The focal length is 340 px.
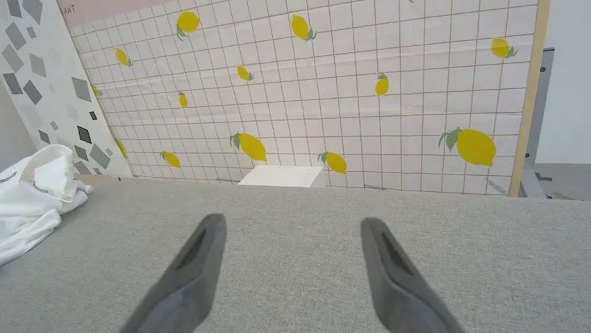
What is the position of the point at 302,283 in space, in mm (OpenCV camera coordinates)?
(5, 91, 258)

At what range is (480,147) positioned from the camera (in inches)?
30.90

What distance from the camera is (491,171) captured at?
31.44 inches

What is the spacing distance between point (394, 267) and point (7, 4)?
61.03 inches

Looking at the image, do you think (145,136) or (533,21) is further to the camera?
(145,136)

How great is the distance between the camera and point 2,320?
27.6cm

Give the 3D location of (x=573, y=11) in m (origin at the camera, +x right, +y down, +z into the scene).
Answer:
(0.591, -0.329, 0.757)

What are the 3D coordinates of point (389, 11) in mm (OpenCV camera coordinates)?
(194, -318, 737)

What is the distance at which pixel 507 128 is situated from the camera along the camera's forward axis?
747mm

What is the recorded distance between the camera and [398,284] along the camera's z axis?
0.264ft

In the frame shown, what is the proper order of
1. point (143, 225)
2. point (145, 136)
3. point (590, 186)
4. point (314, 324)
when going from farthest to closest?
point (145, 136) → point (590, 186) → point (143, 225) → point (314, 324)

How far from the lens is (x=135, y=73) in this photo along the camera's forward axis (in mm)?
1060

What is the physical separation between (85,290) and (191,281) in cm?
28.6

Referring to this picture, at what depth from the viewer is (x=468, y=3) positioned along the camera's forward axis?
68.1 cm

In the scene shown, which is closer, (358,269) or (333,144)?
(358,269)

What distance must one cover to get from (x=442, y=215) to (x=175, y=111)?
935mm

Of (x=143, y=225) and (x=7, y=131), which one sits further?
(x=7, y=131)

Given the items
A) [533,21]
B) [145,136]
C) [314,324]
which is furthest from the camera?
[145,136]

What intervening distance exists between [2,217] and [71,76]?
96.8cm

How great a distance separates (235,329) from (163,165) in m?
1.082

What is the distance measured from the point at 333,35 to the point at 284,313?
0.696 metres

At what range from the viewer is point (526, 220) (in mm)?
298

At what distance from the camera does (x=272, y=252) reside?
29.9cm
